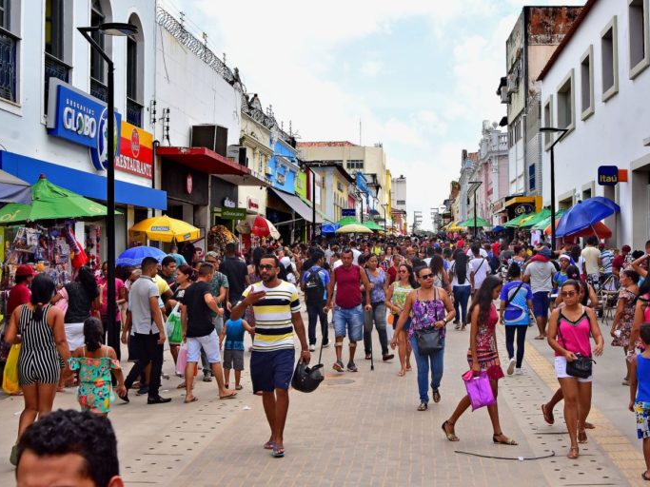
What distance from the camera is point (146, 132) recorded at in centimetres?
2030

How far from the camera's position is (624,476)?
609 cm

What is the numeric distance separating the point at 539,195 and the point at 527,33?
32.2 feet

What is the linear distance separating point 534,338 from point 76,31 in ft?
36.2

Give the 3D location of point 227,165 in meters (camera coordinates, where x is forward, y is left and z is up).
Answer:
(24.83, 3.12, 2.50)

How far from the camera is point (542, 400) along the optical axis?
30.2ft

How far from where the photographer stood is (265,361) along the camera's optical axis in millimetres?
7137

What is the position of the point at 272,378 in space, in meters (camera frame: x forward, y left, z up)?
(7.10, 0.48, -1.24)

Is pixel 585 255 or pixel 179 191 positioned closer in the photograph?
pixel 585 255

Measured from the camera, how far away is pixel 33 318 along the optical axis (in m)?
6.63

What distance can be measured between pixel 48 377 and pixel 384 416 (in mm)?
3646

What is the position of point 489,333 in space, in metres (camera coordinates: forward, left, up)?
(7.48, -1.60, -0.87)

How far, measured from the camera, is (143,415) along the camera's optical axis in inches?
344

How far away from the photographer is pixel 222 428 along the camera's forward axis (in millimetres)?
8015

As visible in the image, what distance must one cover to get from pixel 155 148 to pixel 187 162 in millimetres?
2360

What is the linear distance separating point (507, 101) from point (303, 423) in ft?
151

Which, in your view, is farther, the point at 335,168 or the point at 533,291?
the point at 335,168

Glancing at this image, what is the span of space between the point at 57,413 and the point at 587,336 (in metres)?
5.62

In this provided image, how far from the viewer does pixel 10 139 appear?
510 inches

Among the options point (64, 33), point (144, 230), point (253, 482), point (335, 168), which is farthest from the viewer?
point (335, 168)

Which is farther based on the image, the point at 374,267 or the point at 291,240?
the point at 291,240

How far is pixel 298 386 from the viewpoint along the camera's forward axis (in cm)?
740

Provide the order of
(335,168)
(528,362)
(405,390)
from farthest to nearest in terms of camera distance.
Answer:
1. (335,168)
2. (528,362)
3. (405,390)
